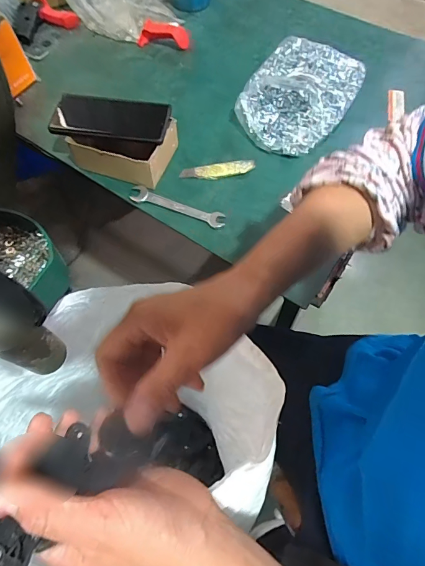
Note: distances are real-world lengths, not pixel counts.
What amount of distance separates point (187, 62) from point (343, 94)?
0.267 m

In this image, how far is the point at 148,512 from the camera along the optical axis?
0.692 ft

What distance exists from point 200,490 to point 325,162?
26.6 cm

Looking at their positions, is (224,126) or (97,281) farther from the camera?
(97,281)

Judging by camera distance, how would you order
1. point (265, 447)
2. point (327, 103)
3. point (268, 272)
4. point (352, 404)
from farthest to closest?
point (327, 103), point (352, 404), point (265, 447), point (268, 272)

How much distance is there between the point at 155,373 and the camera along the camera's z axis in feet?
0.768

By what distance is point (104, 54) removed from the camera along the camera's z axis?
636mm

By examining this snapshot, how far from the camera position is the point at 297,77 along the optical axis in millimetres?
606

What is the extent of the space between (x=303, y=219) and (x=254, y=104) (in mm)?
396

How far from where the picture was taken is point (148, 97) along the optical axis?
2.038ft

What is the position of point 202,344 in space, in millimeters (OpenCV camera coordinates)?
(-6, 39, 242)

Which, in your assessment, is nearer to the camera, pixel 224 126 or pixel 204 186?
pixel 204 186

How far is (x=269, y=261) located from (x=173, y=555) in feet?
0.607

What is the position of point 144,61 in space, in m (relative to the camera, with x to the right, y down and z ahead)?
(-0.114, -0.370, 0.639)

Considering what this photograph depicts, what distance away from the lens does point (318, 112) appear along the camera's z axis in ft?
1.951

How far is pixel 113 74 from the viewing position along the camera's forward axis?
61.6cm

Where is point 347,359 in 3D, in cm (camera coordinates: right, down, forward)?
(16.4, 9.3, 46.4)

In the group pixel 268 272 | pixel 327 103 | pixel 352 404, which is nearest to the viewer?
pixel 268 272

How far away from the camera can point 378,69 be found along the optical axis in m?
0.649

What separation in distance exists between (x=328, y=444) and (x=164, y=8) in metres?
0.733

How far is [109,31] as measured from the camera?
648 millimetres

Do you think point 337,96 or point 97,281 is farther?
point 97,281

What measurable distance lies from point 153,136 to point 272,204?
0.186m
